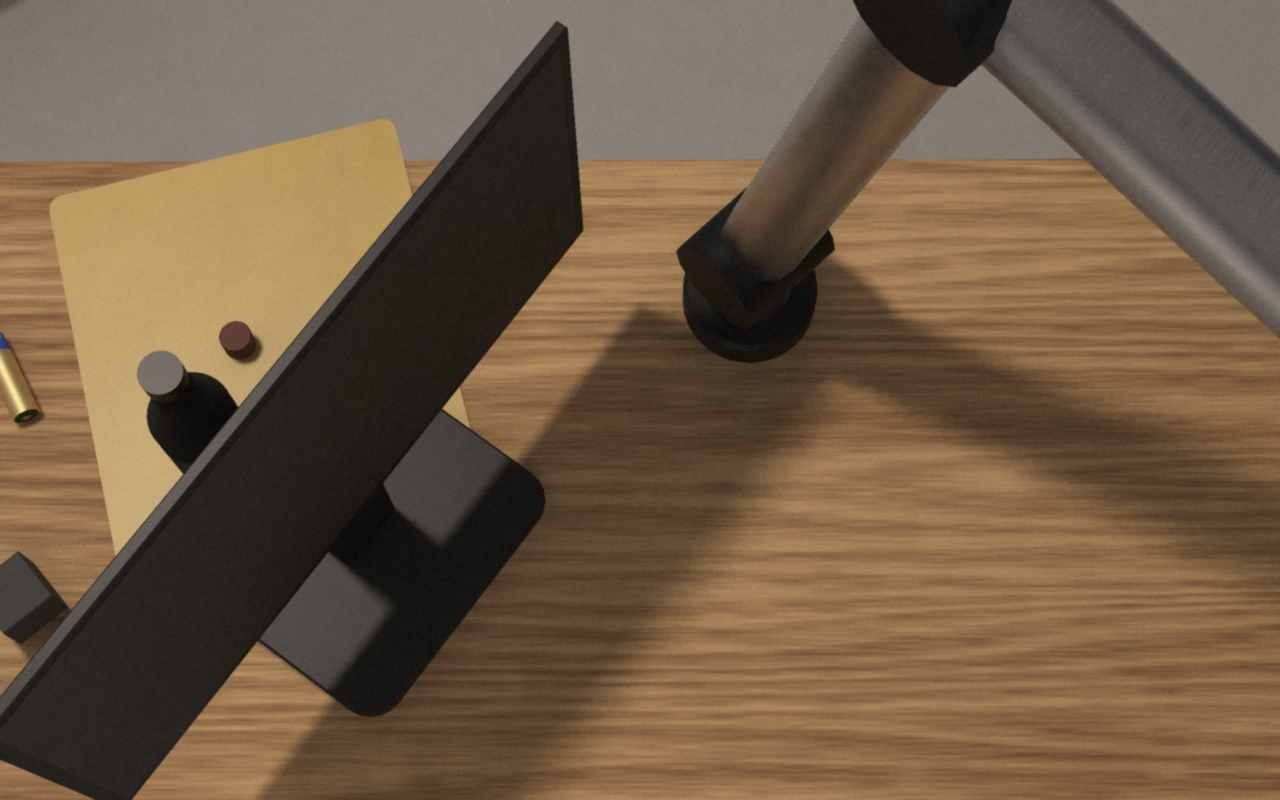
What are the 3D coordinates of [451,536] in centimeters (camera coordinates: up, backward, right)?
(-10.1, -153.9, -14.0)

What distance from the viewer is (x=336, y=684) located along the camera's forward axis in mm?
1508

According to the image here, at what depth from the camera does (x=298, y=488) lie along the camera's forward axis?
1.275 m

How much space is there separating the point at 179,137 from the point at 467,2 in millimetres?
401

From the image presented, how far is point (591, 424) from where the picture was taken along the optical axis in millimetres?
1577

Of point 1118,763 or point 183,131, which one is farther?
point 183,131

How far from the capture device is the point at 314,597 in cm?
152.6

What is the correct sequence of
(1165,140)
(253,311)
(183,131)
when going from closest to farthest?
(1165,140) → (253,311) → (183,131)

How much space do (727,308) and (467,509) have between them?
246 millimetres

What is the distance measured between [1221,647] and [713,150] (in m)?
1.212

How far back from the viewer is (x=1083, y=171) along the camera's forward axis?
1637mm

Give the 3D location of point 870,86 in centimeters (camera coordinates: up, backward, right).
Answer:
(16.0, -105.7, 11.7)

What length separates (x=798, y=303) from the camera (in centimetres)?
156.8

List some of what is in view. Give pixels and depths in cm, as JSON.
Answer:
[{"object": "block", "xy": [26, 599], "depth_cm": 149.5}, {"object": "cylinder", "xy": [237, 340], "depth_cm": 157.3}]

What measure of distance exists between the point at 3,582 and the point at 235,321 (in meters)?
0.257

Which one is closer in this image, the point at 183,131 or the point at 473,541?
the point at 473,541

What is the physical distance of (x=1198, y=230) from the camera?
927 millimetres

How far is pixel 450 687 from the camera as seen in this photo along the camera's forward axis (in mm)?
1519
